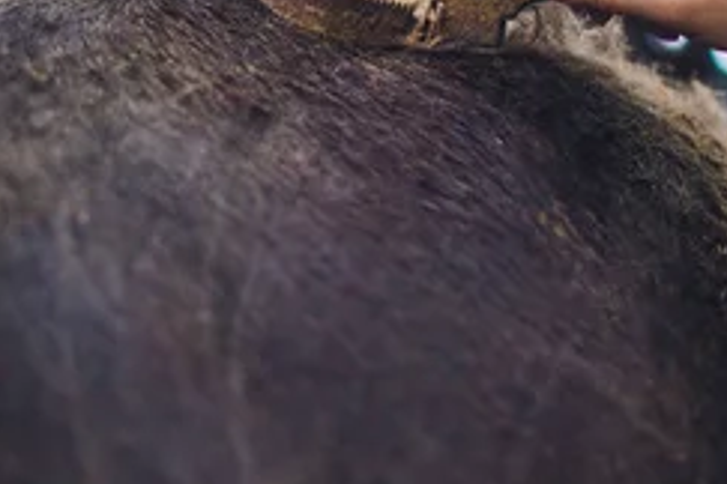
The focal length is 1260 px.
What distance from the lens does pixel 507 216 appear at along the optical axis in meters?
0.93

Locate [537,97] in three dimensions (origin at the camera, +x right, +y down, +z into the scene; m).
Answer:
(0.14, -0.12, 1.03)

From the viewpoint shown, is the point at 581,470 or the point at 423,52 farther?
the point at 423,52

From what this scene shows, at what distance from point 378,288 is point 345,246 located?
0.04m

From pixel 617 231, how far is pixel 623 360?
0.11 m

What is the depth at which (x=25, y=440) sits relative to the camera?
709 millimetres

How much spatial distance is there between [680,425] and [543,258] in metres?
0.15

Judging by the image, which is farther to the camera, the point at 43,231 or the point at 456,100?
the point at 456,100

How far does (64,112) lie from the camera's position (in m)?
0.82

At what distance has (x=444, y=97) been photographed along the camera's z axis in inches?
38.7

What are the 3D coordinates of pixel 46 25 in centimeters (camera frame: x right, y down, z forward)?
(-23, -16, 88)

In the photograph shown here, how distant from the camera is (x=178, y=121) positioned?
2.81ft

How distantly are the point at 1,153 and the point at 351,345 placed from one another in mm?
254

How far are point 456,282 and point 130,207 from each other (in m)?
0.23

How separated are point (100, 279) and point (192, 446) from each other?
0.38 ft

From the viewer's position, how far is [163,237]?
2.60ft

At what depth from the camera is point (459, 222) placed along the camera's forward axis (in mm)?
904

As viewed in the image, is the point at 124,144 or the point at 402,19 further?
the point at 402,19

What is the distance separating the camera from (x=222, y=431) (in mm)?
752

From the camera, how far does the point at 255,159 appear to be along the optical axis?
861mm

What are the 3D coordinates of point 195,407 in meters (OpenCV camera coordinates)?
(-0.10, 0.10, 0.75)
